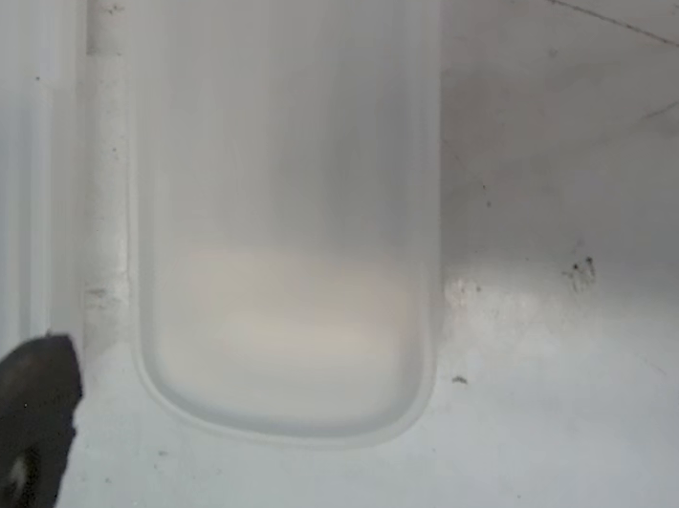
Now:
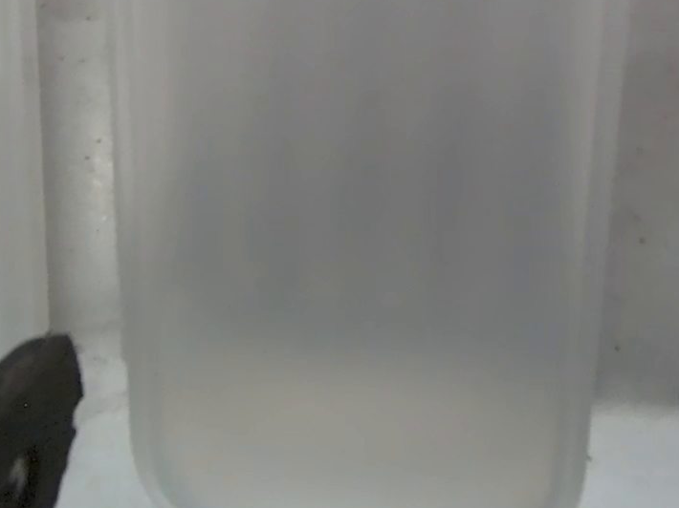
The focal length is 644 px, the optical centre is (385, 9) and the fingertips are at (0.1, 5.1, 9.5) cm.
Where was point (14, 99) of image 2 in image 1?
[69, 104]
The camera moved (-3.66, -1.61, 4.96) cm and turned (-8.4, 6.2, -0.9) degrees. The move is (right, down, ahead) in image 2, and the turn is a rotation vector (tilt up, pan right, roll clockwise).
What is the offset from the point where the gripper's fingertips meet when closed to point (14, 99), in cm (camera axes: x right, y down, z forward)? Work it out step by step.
In image 1: (69, 104)
Lens distortion: small
Corrected for the turn = (69, 104) rotated by (8.4, -6.2, 0.9) degrees = (-20, 6)
Shift in y = 6 - 99 = -93 px
Pixels from centre = 6 - 9 = -3 px
Depth = (focal length * move down - pixels from centre * move ahead) / shift = (644 * (-1.61) - (-3) * 4.96) / (-93) = (-1036.84 - (-14.88)) / (-93) = -1021.96 / (-93) = 11.0 cm
Right of the camera = (x - centre x) * depth / focal length = (14 - 385) * 11.0 / 644 = -6.3 cm
Down from the camera = (y - centre y) * depth / focal length = (99 - 9) * 11.0 / 644 = 1.5 cm
From the fingertips = (right, down, depth) - fingertips = (-6.3, 1.5, 11.0) - (0.1, 5.1, 9.5) = (-6.4, -3.6, 1.5) cm
Would closing now pinch that exact spot? no
